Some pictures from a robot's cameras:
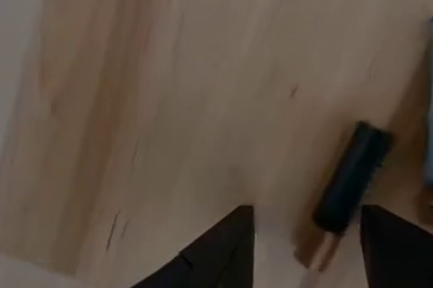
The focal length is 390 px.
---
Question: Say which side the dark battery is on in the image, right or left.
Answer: Right

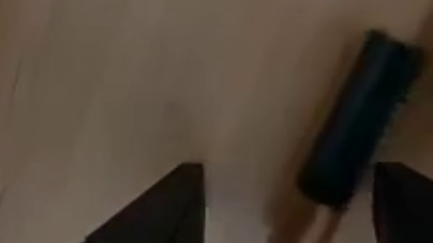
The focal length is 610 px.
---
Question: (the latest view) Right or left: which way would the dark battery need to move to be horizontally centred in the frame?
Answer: Left

